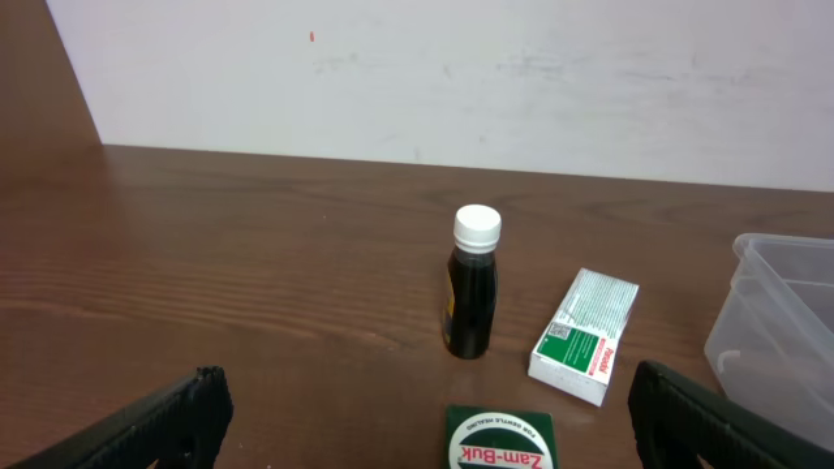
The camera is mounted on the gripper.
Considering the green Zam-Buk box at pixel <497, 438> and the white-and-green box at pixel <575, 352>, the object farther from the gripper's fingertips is the white-and-green box.
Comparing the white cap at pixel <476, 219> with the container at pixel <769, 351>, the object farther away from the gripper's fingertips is the container.
